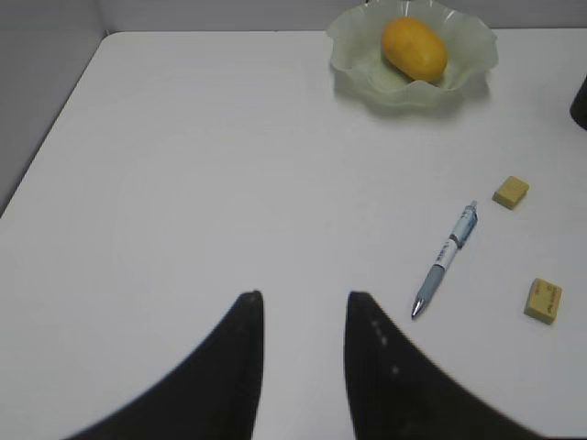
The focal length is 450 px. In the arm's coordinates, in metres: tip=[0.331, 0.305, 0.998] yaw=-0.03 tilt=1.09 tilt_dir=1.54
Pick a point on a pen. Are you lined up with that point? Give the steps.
Pen: pixel (447, 258)
Going straight down, the gripper lands: below the picture
Offset right in the picture ≈ 0.137 m
Offset up in the picture ≈ 0.178 m
Picture right, in the arm's axes = (cos(yaw), sin(yaw)) = (cos(-0.03), sin(-0.03)) = (1.000, -0.030)
Picture up, in the arm's axes = (-sin(yaw), cos(yaw)) = (0.030, 1.000)
Move = offset right × picture right + offset up × picture up = 0.137 × (1.000, -0.030) + 0.178 × (0.030, 1.000) = (0.142, 0.174) m
New position = tip + move = (0.331, 0.305) + (0.142, 0.174) = (0.473, 0.479) m
Distance to move = √(0.142² + 0.174²) = 0.225 m
Lined up (within 0.02 m)? 0.225 ≥ 0.02, so no
